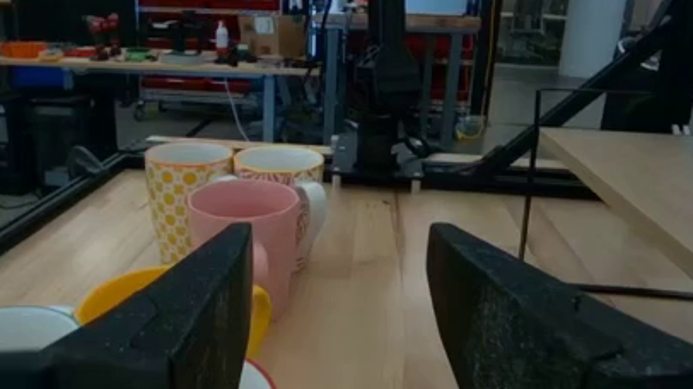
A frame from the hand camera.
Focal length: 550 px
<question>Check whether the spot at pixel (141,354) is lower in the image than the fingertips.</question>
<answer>Yes.</answer>
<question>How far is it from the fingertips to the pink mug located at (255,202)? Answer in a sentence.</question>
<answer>The pink mug located at (255,202) is located 37.8 cm from the end effector's fingertips.</answer>
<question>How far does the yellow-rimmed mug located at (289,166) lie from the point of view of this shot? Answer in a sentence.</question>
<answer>The yellow-rimmed mug located at (289,166) has a depth from the camera of 51.8 cm.</answer>
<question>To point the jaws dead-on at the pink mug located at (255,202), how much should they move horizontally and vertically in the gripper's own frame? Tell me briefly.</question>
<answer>Shift 5.0 cm to the left and 14.7 cm down.</answer>
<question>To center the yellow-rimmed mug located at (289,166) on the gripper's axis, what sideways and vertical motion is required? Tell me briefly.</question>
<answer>Move 2.1 cm to the left and 12.9 cm down.</answer>
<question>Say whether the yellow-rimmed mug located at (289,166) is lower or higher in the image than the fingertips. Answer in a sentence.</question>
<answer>In the image, the yellow-rimmed mug located at (289,166) appears higher than the fingertips.</answer>
